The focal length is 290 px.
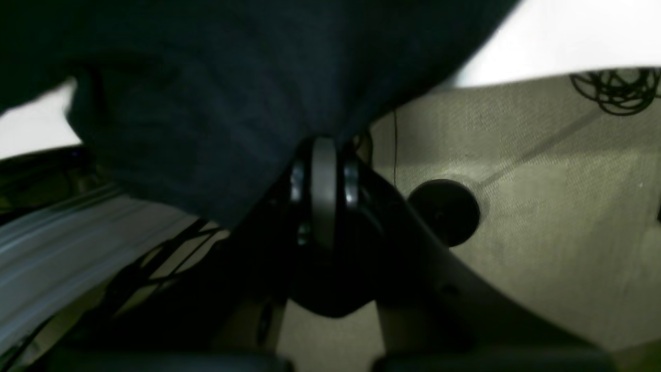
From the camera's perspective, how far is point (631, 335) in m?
0.835

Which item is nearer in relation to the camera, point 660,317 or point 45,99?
point 45,99

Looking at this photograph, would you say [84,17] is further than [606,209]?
No

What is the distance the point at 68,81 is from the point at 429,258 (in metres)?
0.176

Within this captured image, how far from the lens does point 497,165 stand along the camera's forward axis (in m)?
0.776

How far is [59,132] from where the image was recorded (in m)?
0.148

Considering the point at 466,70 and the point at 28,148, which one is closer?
the point at 466,70

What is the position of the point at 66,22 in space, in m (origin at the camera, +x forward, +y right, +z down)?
(0.124, -0.115, -0.071)

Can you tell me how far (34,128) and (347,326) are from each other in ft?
3.566

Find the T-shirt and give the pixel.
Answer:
[215,75]

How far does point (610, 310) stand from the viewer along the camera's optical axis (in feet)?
2.710

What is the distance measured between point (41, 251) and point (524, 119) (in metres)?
0.892

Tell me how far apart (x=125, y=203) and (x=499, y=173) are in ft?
2.739

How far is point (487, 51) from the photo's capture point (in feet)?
0.292

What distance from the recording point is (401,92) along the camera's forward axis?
98mm

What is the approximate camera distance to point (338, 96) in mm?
110

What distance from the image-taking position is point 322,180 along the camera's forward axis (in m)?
0.092

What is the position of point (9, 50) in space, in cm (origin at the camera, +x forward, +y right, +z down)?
(13.2, -15.1, -6.4)
